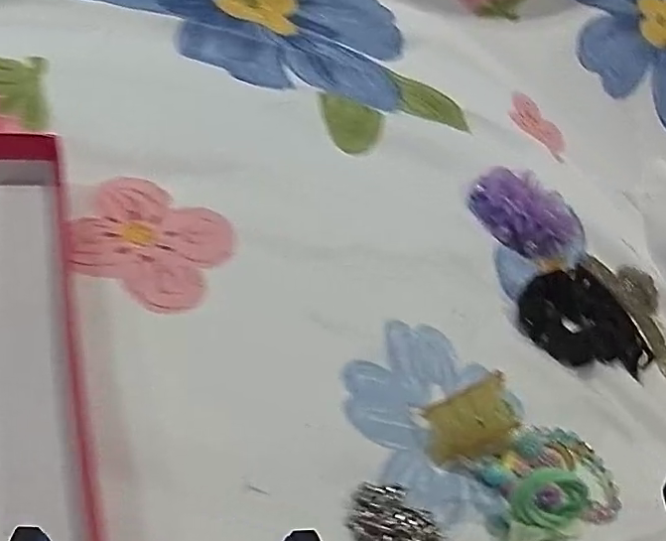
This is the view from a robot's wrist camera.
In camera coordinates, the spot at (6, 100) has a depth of 29 centimetres.
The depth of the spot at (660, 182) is 66 centimetres.
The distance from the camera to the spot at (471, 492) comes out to 26 centimetres.
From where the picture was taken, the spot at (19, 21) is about 33 centimetres away.
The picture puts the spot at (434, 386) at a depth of 29 centimetres.
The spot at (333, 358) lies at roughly 27 centimetres from the camera.
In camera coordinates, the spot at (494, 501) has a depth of 26 centimetres.
